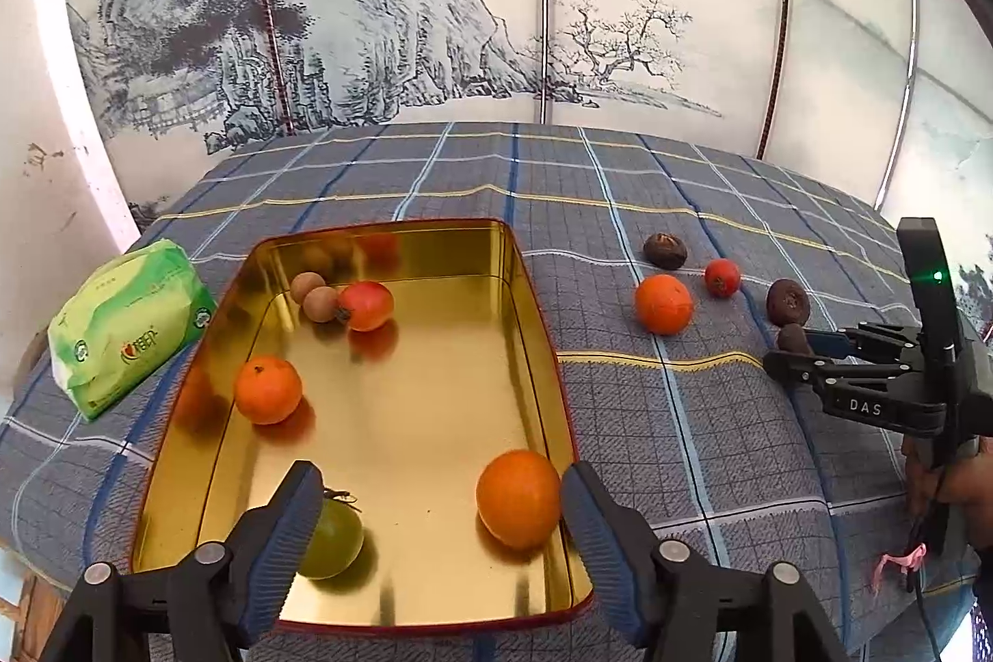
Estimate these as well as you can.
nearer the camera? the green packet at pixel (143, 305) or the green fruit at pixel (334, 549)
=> the green fruit
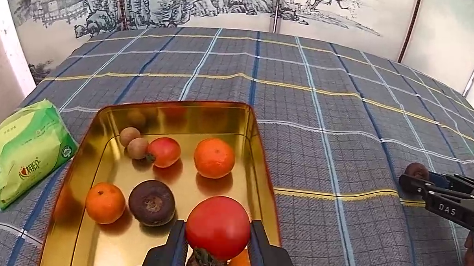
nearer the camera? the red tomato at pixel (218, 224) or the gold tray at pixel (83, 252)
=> the red tomato
